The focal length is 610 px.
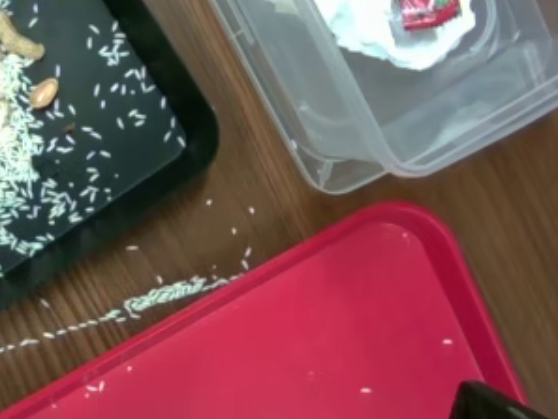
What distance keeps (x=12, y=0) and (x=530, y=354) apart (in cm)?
40.8

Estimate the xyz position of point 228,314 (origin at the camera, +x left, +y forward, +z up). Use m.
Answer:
(0.032, 0.377, -0.065)

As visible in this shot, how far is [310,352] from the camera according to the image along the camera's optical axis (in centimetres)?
39.8

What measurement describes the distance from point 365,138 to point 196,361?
17.4 centimetres

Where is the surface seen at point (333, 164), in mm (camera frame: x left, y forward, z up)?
(-32, 391, 28)

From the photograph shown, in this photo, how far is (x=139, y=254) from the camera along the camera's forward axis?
1.171ft

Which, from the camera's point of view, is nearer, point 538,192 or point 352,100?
point 352,100

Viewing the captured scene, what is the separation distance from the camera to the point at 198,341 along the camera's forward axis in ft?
1.22

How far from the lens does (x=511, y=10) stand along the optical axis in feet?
1.39

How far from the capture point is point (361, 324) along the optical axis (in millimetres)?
409

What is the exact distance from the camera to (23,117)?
32.5 cm

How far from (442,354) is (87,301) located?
0.24 metres

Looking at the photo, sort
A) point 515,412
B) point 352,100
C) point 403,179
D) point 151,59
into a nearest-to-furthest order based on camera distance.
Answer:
1. point 515,412
2. point 352,100
3. point 151,59
4. point 403,179

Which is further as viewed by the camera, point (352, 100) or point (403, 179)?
point (403, 179)

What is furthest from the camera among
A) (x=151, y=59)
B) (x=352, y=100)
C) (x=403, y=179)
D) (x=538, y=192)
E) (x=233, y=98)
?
(x=538, y=192)

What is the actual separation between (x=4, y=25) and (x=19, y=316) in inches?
6.56

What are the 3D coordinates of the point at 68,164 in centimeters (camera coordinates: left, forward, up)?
(12.1, 33.6, 2.6)

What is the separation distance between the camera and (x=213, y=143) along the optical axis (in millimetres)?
342

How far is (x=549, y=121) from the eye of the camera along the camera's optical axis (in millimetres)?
451

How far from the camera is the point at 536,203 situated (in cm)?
45.2

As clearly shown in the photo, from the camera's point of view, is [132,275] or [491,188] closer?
[132,275]

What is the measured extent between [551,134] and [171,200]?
265 mm

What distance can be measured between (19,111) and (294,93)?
0.532 feet
